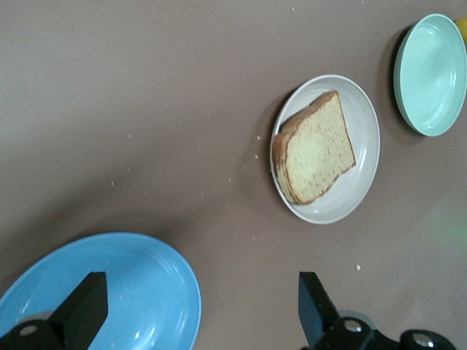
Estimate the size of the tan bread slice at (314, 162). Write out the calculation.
True size ~ 11.4 cm
Edge pixels: (301, 110), (322, 194)
Size in the image = sqrt((322 - 301)**2 + (194 - 110)**2) = 87 px
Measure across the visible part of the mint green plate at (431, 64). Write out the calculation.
True size ~ 19.8 cm
Edge pixels: (430, 14), (430, 136)
Size in the image = 136 - 14 = 122 px
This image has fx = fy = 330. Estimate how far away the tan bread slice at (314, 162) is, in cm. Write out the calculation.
Distance from the camera = focal length * true size / size in the image = 330 * 11.4 / 87 = 43.2 cm
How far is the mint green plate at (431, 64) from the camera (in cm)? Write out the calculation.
Distance from the camera = focal length * true size / size in the image = 330 * 19.8 / 122 = 53.6 cm
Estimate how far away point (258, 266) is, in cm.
42.7
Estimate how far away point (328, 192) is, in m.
0.464
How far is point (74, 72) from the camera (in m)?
0.300
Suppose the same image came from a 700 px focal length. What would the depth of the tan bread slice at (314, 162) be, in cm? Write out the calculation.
Distance from the camera = focal length * true size / size in the image = 700 * 11.4 / 87 = 91.7 cm
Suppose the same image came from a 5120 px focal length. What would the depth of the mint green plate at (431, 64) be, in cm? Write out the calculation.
Distance from the camera = focal length * true size / size in the image = 5120 * 19.8 / 122 = 831.0 cm
